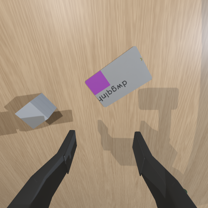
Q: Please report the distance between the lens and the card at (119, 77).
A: I'd estimate 16.8 centimeters.
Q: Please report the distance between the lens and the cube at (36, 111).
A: I'd estimate 15.8 centimeters.
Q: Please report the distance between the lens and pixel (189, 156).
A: I'd estimate 24.3 centimeters.
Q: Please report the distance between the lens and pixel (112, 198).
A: I'd estimate 32.2 centimeters.
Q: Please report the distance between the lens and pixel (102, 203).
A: I'd estimate 33.6 centimeters.
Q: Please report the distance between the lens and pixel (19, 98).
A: I'd estimate 18.6 centimeters.
